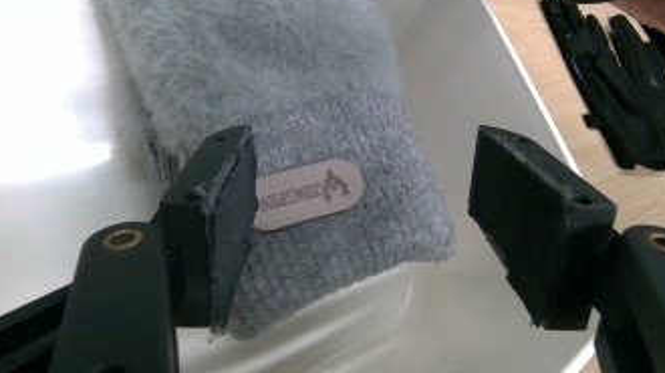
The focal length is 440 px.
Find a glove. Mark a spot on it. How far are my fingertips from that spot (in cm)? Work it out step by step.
Where the fingertips would meet: at (364, 159), depth: about 11.4 cm
Glove: at (244, 29), depth: about 16.6 cm
Ahead = object depth - fingertip depth = 16.6 - 11.4 = 5.2 cm
Right of the fingertips: about -4.1 cm
Down from the fingertips: about -4.6 cm
Total distance = sqrt(ahead^2 + right^2 + down^2) = sqrt(5.2^2 + (-4.1)^2 + (-4.6)^2) = 8.1 cm
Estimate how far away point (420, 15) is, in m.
0.20
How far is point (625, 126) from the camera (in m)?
0.40
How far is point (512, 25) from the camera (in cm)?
39.9
